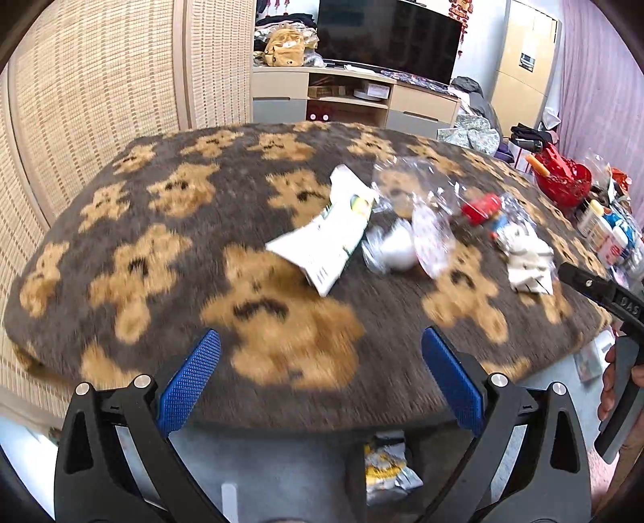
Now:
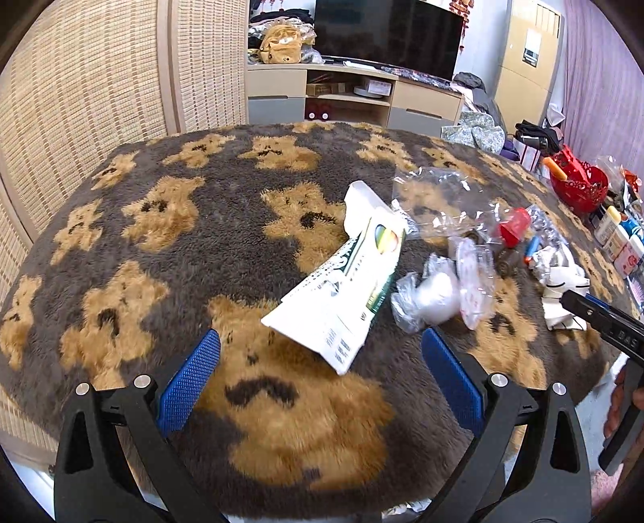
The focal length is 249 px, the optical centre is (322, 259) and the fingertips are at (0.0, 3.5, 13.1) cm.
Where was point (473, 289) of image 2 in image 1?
[430, 244]
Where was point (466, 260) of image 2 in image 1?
[423, 221]
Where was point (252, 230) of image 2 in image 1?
[259, 202]
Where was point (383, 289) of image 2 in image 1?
[356, 240]
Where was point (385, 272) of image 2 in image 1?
[358, 228]
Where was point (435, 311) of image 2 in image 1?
[398, 259]
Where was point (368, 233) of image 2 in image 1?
[345, 200]
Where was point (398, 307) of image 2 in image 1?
[368, 253]
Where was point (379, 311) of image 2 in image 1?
[353, 255]
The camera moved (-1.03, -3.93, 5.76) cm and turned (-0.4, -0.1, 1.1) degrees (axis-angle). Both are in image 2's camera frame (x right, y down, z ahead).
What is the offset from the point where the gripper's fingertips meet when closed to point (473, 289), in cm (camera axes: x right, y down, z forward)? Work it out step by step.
Match in image 1: (430, 244)
Lens distortion: too large to triangulate
Depth by eye ~ 14.5 cm
Right of the camera ~ 10.2 cm
Down from the camera ~ 2.0 cm
Offset = (right, down, depth) - fingertips = (10.2, 2.0, 14.5) - (0.0, 3.5, 13.1) = (10.2, -1.5, 1.4) cm
Between the fingers? no
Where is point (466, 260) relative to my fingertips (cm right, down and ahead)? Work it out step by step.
Match in image 1: (423, 221)
Lens distortion: too large to triangulate
Depth by eye ~ 14.8 cm
Right of the camera ~ 9.7 cm
Down from the camera ~ 0.1 cm
Offset = (right, down, depth) - fingertips = (9.7, 0.1, 14.8) - (0.0, 3.5, 13.1) = (9.7, -3.4, 1.7) cm
Between the fingers? no
